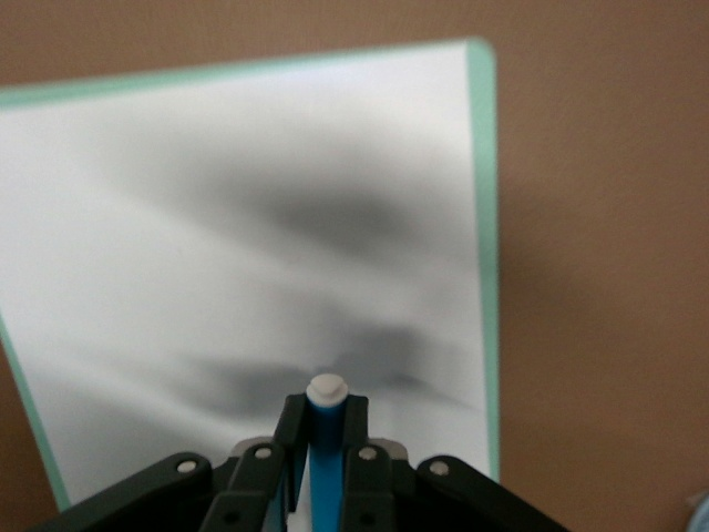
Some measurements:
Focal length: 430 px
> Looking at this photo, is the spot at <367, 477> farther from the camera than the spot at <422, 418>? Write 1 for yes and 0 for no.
0
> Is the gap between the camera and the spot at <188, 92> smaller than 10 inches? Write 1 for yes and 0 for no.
1
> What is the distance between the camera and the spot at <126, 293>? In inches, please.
7.2 inches
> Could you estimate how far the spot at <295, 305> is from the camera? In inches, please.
7.3 inches
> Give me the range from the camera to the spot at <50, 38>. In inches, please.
6.3 inches
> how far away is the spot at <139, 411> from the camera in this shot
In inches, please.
7.8 inches
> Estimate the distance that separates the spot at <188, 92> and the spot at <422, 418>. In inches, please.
6.7 inches
